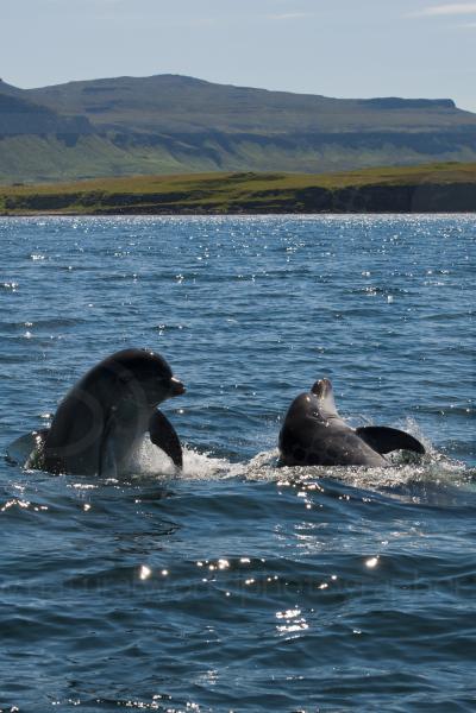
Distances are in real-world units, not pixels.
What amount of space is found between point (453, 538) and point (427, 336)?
24.6 m

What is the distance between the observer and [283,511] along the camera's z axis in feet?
53.4

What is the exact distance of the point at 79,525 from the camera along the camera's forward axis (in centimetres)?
1528

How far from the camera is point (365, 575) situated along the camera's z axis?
43.6ft

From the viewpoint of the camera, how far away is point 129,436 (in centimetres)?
1827

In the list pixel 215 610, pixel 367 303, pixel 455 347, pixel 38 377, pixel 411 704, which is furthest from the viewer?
pixel 367 303

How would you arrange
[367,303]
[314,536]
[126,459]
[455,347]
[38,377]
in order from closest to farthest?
[314,536] < [126,459] < [38,377] < [455,347] < [367,303]

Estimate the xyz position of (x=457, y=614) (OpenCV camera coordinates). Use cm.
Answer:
(211, 248, 1214)

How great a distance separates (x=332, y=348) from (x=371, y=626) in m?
24.2

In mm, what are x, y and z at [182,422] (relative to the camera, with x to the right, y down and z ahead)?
(-1047, 1250, 23938)

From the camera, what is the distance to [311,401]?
1872 centimetres

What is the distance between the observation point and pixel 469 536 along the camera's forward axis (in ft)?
49.3

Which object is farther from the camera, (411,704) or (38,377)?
(38,377)

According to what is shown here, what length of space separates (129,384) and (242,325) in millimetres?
24663

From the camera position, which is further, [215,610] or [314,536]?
[314,536]

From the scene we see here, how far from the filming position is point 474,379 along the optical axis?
29.5 meters

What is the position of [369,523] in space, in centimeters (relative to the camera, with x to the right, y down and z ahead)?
(163, 207, 1564)

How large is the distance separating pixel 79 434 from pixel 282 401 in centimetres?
901

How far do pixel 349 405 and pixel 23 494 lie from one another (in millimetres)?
10532

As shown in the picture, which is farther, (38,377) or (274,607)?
(38,377)

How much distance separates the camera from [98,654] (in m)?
11.1

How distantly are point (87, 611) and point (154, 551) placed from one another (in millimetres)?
2137

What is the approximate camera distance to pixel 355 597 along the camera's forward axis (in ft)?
41.6
